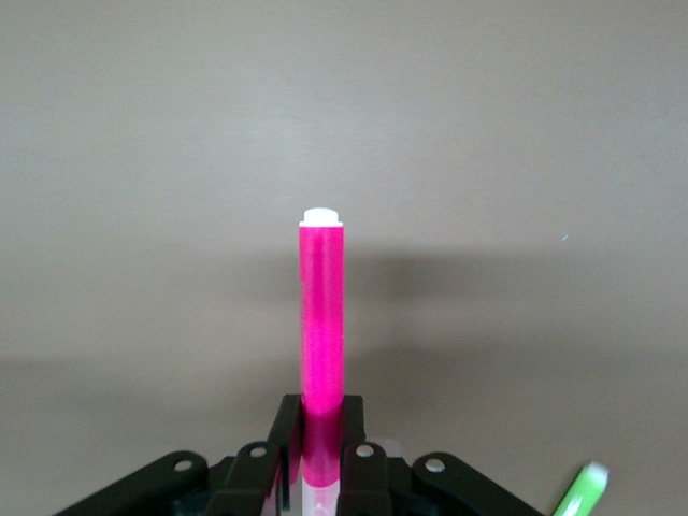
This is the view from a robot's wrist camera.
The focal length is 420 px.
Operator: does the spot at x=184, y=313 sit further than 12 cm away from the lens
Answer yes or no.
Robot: yes
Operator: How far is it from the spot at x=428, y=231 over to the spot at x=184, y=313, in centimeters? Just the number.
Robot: 16.3
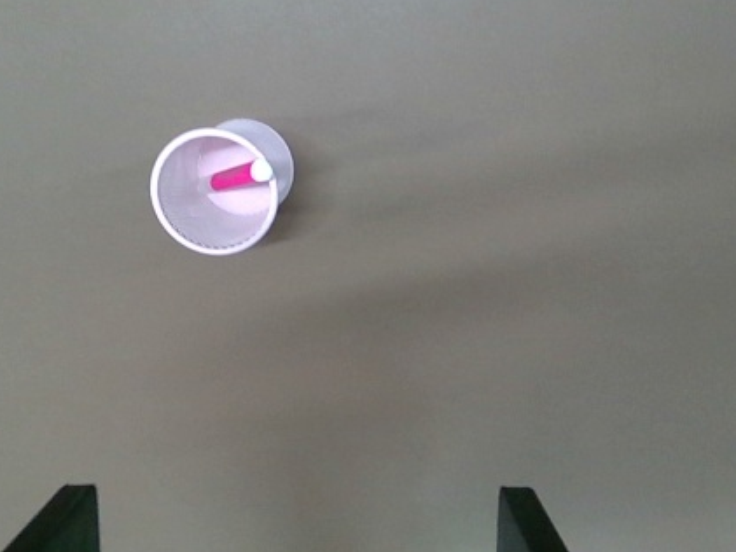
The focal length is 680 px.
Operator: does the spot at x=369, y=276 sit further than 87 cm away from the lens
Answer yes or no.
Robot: no
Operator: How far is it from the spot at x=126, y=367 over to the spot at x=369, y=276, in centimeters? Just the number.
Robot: 24.2
